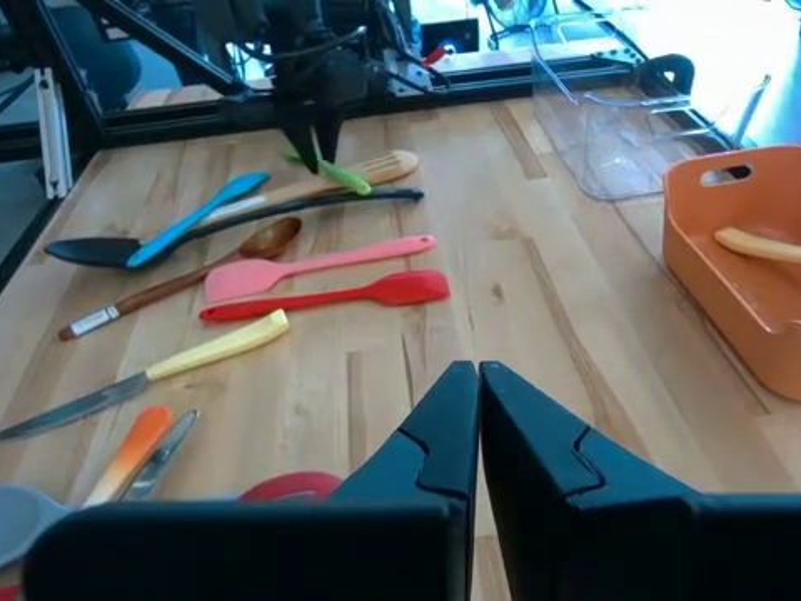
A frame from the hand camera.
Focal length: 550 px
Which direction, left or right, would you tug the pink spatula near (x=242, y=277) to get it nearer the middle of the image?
right
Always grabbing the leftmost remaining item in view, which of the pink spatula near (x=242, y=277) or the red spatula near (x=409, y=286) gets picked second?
the red spatula
